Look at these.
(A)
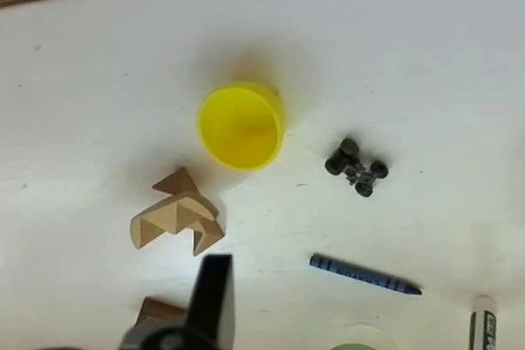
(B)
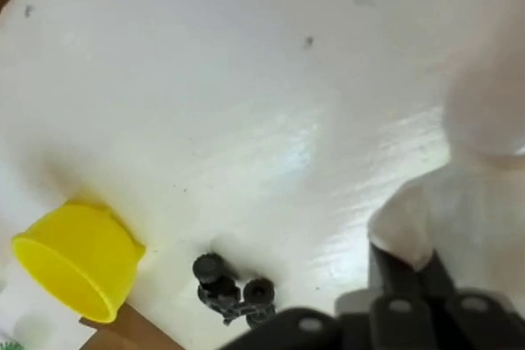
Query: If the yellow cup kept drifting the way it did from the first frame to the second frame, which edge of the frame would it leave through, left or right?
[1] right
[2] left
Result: 2
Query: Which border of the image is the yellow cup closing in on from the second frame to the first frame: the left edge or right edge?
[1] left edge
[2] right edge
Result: 2
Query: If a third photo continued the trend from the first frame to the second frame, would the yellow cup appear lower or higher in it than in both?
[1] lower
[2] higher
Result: 1
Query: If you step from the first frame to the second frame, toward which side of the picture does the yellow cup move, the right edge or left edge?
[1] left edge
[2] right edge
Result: 1
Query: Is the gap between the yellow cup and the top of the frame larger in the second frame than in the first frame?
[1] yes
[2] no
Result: 1
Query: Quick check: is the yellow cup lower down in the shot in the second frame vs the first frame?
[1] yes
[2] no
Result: 1
